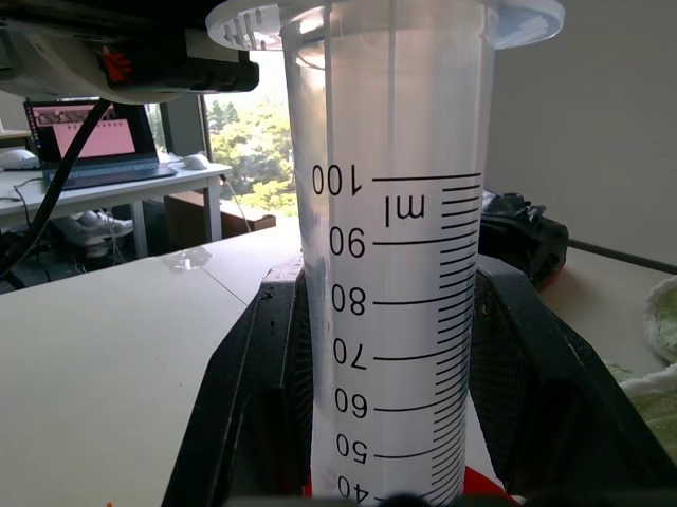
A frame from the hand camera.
Prompt: What is the depth value of the surface at x=533, y=411 in millimeters? No need to be exact. Say it as you would aloud.
Response: sixty-one millimetres

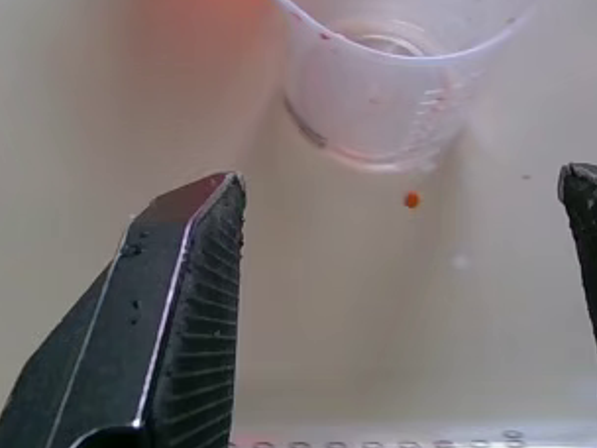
Prompt: What is the depth value of the surface at x=442, y=240 in millimeters? No need to be exact. Say it as you would aloud.
Response: two hundred sixty-one millimetres

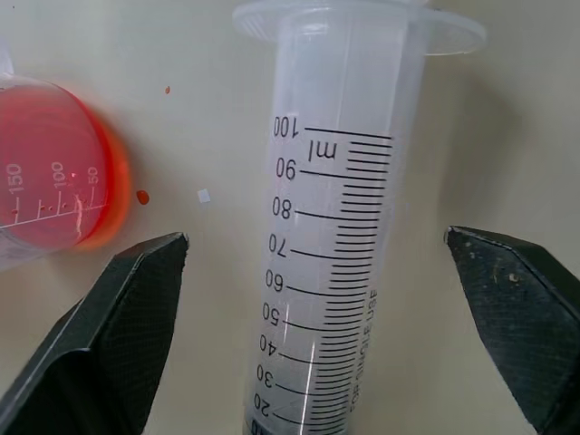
Prompt: What is the depth value of the surface at x=135, y=159 in millimeters? No need to be exact. Say it as you would aloud.
Response: one hundred thirty-six millimetres

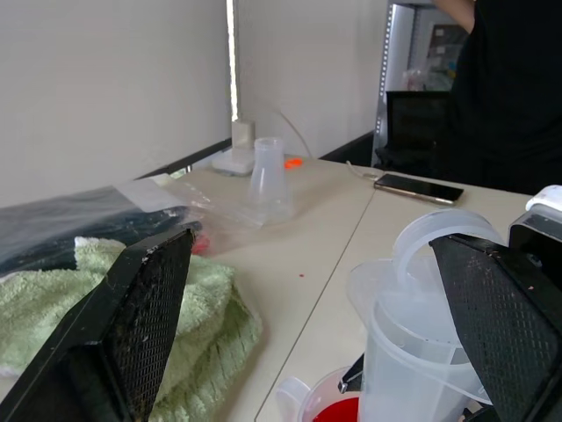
Prompt: What is the depth value of the surface at x=527, y=370 in millimeters? No need to be exact. Say it as you would aloud.
Response: sixty-four millimetres

